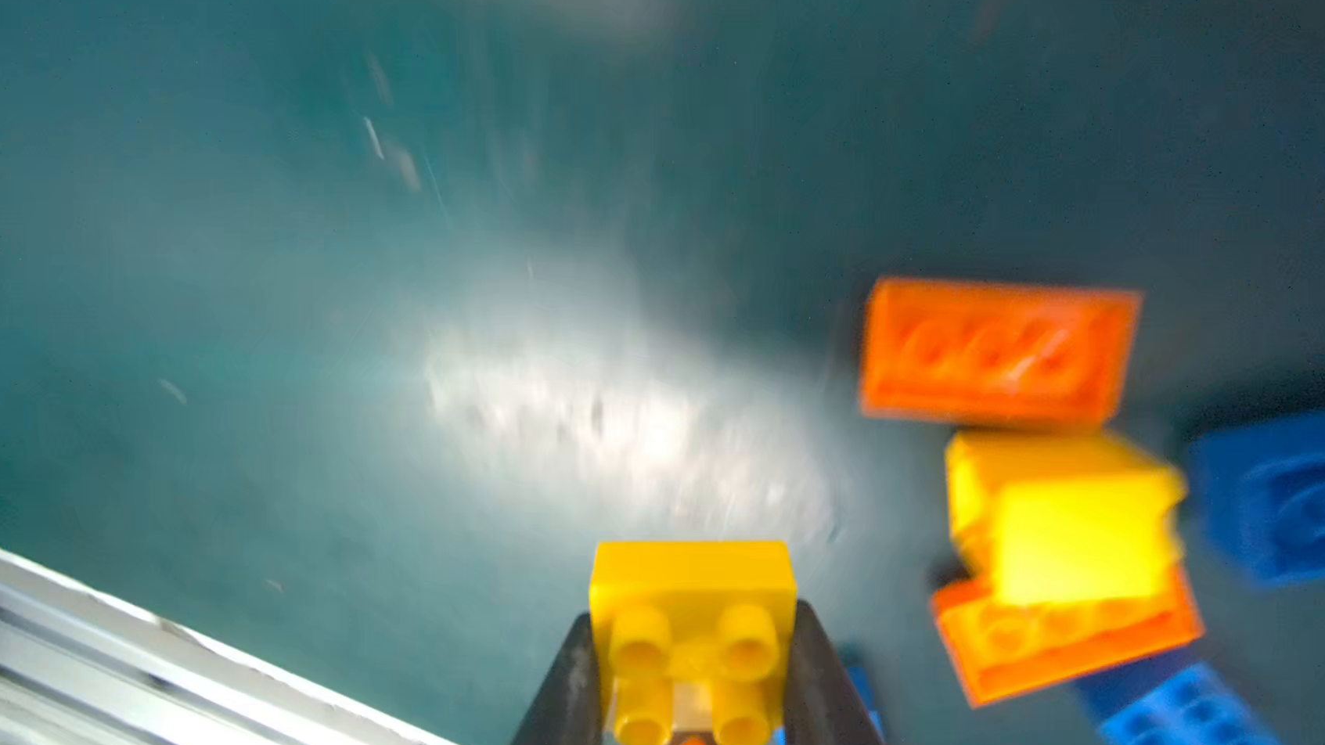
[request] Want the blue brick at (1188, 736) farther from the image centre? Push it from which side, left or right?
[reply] left
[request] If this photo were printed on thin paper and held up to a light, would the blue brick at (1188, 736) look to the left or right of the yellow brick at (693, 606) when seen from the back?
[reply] left
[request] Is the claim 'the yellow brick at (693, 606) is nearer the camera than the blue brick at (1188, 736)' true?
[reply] yes
